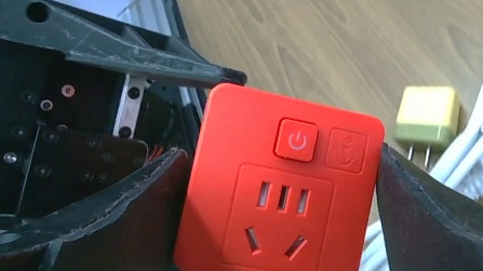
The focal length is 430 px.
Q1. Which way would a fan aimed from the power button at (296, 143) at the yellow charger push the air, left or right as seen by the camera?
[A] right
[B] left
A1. [A]

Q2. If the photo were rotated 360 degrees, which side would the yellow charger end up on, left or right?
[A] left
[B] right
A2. [B]

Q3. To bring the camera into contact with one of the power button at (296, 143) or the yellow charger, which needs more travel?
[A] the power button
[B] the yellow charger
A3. [B]

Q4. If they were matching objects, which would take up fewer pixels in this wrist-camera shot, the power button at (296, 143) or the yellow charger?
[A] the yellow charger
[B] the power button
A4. [A]

